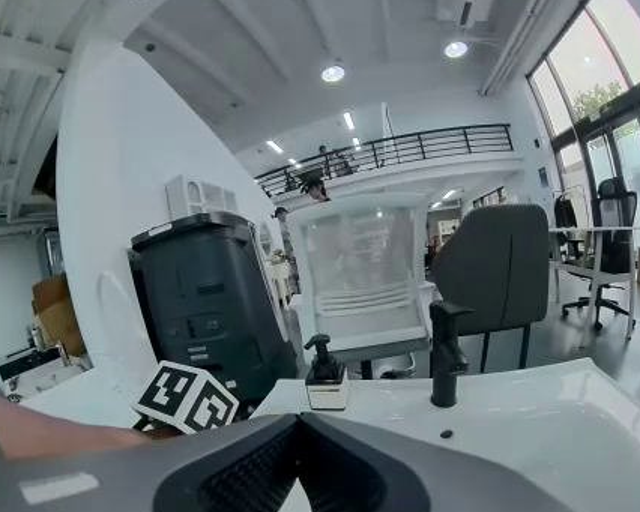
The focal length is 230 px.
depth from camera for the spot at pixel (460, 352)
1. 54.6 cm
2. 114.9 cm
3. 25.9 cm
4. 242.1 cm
3
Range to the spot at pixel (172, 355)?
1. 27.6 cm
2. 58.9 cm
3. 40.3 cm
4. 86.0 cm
4
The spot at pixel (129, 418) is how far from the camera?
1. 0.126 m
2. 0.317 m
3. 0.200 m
2
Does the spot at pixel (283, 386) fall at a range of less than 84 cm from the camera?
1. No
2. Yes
2
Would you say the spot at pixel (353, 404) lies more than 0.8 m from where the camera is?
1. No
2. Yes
1
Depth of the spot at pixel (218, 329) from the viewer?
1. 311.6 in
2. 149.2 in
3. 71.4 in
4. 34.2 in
4
